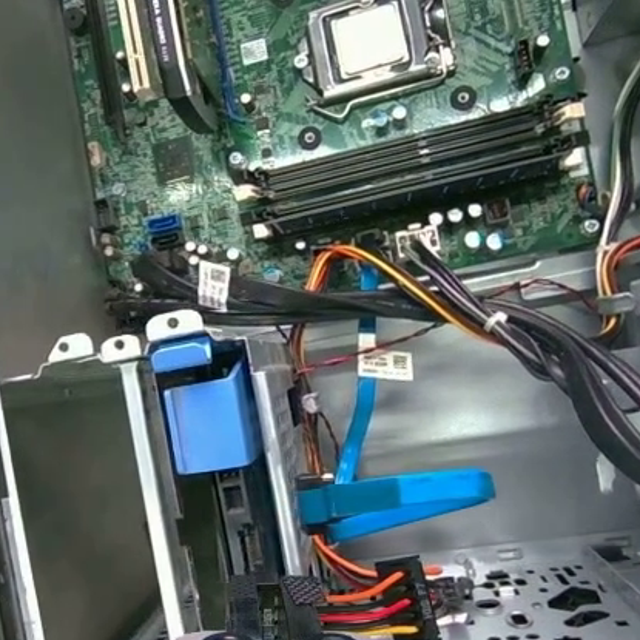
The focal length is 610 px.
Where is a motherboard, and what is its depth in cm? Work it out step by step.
Position in the image: (267, 128)
Opposite edges: (87, 140), (583, 127)
Size in the image = √((583 − 87)² + (140 − 127)²) = 496 px
Real size ≈ 24.9 cm
Depth = focal length × real size ÷ size in the image = 610 × 24.9 ÷ 496 = 30.6 cm
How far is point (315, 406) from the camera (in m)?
0.253
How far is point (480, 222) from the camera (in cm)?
29.1
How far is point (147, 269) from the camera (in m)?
0.275
